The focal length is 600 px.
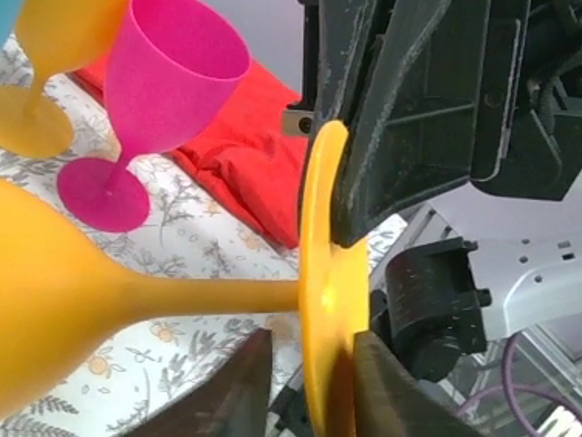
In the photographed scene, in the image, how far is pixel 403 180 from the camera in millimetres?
172

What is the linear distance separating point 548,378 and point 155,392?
50.3 cm

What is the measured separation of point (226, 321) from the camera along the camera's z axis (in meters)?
0.484

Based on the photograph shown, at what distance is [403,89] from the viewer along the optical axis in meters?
0.164

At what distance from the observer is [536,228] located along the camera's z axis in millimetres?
727

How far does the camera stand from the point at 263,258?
55.4 centimetres

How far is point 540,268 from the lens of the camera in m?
0.408

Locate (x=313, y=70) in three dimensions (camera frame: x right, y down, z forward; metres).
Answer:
(0.008, -0.054, 0.226)

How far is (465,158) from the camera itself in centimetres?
18.9

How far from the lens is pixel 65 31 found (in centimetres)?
39.9

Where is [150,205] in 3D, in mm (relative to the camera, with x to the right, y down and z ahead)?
(-118, -10, 518)

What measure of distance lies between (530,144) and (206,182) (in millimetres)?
340

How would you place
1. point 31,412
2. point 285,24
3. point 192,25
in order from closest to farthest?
1. point 31,412
2. point 192,25
3. point 285,24

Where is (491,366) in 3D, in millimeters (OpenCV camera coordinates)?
(221, 163, 642)

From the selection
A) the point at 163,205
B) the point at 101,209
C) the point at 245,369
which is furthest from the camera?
the point at 163,205

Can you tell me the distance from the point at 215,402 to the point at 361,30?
0.102 metres

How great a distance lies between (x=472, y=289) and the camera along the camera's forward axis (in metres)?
0.415

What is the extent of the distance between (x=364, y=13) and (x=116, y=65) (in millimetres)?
269

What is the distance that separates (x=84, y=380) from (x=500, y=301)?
283mm

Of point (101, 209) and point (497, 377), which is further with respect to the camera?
point (497, 377)

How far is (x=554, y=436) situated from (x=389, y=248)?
0.898 feet

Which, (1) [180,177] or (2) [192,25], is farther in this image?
(1) [180,177]
